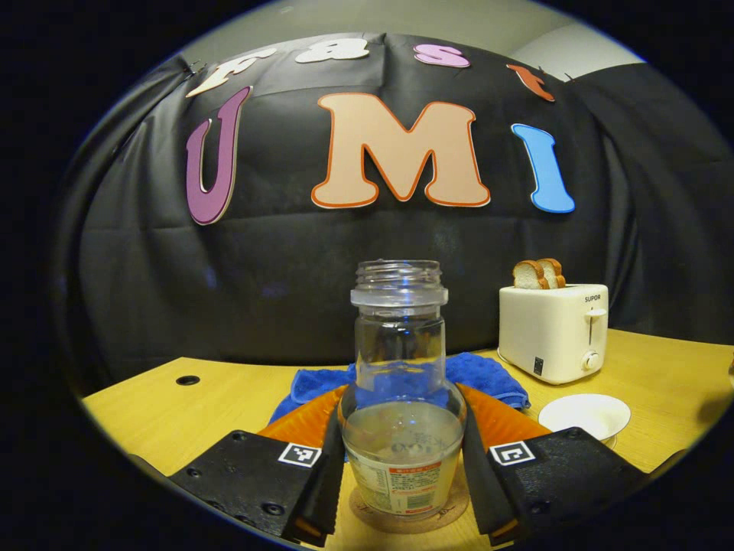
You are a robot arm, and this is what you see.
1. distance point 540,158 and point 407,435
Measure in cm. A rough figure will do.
That's roughly 67 cm.
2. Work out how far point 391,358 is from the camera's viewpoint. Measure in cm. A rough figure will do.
9 cm, roughly.
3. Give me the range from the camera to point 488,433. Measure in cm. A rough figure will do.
The camera is 7 cm from point 488,433.
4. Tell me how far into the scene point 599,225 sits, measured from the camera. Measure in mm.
It's 427 mm away.
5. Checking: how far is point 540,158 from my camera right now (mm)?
Its depth is about 425 mm.
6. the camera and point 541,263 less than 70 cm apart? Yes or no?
yes
